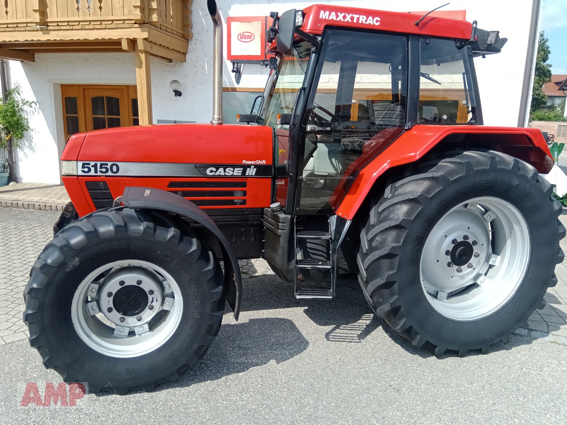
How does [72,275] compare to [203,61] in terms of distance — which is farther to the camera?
[203,61]

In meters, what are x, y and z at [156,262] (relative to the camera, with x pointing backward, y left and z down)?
(-2.39, 0.74, 0.29)

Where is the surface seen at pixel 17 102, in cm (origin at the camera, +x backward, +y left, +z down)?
(-873, 565, -233)

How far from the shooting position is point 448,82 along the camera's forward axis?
10.1ft

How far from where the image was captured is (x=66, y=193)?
327 inches

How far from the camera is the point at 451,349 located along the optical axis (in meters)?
2.78

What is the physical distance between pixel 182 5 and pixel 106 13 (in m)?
1.45

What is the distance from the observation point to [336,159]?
2920mm

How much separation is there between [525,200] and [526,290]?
2.17 feet

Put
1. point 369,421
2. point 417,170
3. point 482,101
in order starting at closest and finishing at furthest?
1. point 369,421
2. point 417,170
3. point 482,101

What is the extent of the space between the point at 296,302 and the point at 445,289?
126 cm

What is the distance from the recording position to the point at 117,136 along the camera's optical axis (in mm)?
2732

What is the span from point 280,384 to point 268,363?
0.76 feet

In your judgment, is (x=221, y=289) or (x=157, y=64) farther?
(x=157, y=64)

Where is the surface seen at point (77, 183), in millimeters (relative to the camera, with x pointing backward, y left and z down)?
(-2752, 1375, -191)

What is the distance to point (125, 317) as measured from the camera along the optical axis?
251 centimetres

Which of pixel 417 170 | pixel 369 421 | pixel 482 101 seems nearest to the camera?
pixel 369 421

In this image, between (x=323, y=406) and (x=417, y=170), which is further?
(x=417, y=170)

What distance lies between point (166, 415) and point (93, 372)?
492 millimetres

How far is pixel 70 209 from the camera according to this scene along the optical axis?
10.4 ft

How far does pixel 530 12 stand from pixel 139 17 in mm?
6514

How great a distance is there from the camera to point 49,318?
224 centimetres

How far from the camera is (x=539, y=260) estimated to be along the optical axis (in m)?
2.94
